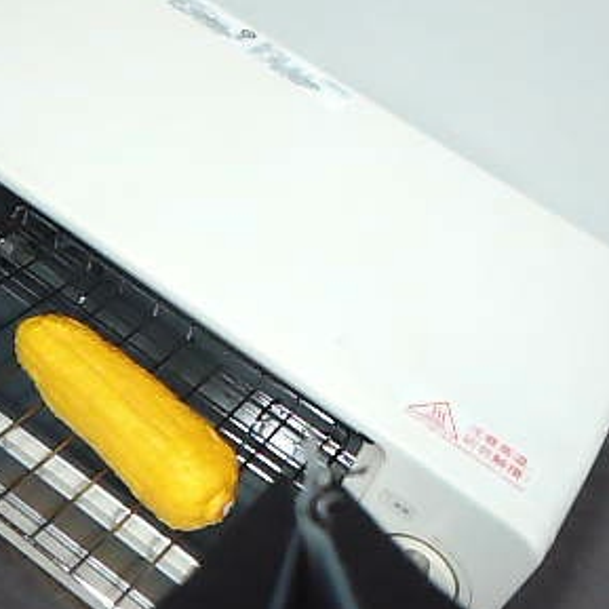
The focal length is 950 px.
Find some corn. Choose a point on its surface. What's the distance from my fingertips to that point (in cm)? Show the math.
Where the fingertips would meet: at (306, 496), depth ≈ 13.4 cm
Corn: at (156, 443), depth ≈ 40.2 cm
Ahead = object depth - fingertip depth = 40.2 - 13.4 = 26.8 cm
Right of the fingertips ≈ -6.4 cm
Down from the fingertips ≈ 3.0 cm
Distance = √(ahead² + right² + down²) = √(26.8² + (-6.4)² + 3.0²) = 27.7 cm
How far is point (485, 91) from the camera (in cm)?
82.3
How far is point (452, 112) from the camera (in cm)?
85.0
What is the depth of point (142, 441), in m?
0.404
